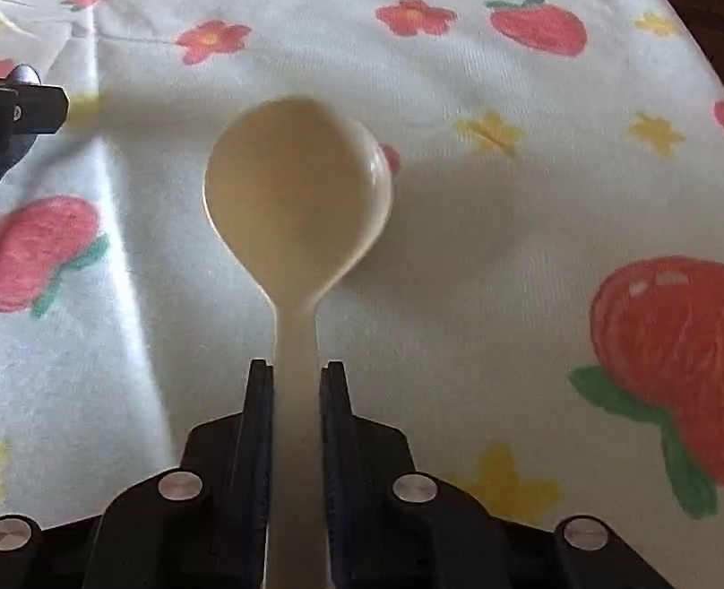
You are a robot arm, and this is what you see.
Tell me: point (613,209) or point (101,16), which is nearer the camera?
point (613,209)

What's nearer the camera in this picture, point (439,558) or point (641,4)?
point (439,558)

quick check: point (596,130) or point (515,248) closer to cam?
point (515,248)

What depth does the camera see point (686,8) at (cm)?
60.3

